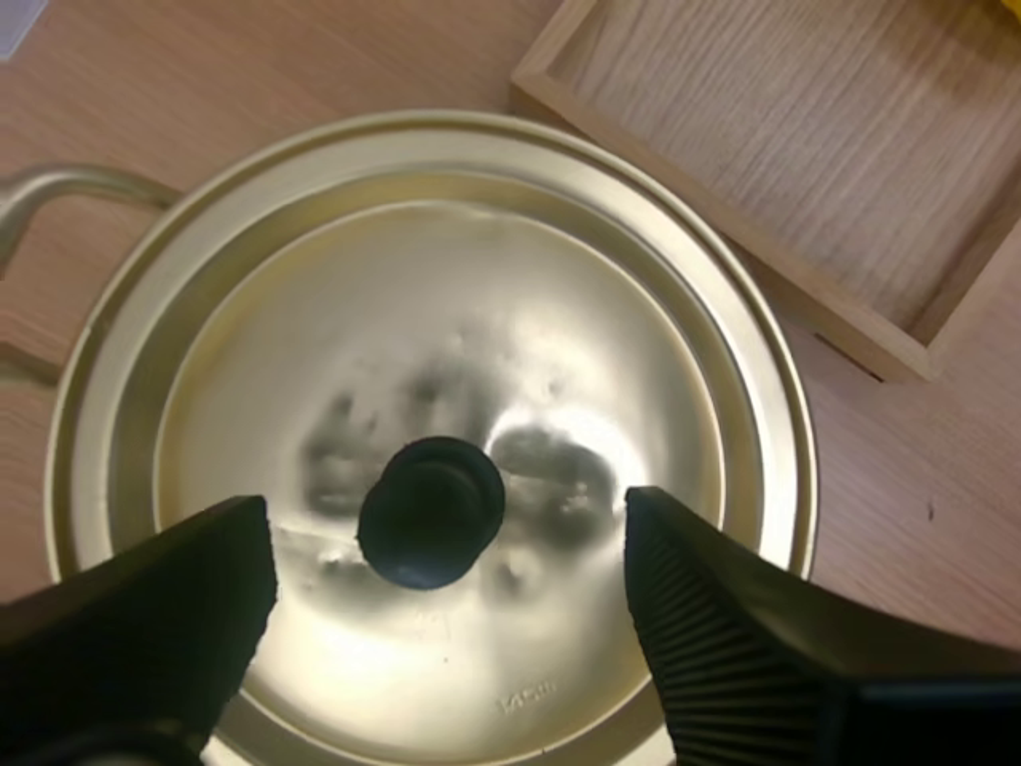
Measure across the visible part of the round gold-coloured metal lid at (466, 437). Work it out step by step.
Real span ≈ 16.5 cm
Opposite edges: (53, 436), (811, 439)
Apparent span = sqrt((811 - 53)^2 + (439 - 436)^2) = 758 px
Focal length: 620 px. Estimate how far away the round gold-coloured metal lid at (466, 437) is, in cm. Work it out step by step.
Depth = focal length * real span / apparent span = 620 * 16.5 / 758 = 13.5 cm
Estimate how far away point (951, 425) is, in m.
0.215
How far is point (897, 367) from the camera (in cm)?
19.6
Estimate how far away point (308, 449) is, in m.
0.137
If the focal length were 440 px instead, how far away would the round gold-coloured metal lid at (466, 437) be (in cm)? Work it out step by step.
Depth = focal length * real span / apparent span = 440 * 16.5 / 758 = 9.6 cm
